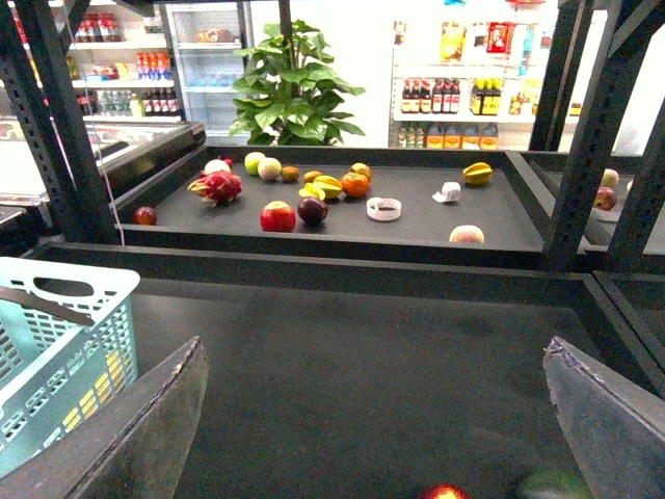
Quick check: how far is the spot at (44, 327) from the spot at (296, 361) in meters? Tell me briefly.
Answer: Estimated: 0.382 m.
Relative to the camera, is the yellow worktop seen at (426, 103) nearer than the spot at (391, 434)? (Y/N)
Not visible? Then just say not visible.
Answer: not visible
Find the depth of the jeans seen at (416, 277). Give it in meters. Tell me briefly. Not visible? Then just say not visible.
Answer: not visible
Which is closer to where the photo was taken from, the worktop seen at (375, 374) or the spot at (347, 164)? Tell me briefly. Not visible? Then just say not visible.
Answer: Closer: the worktop seen at (375, 374)
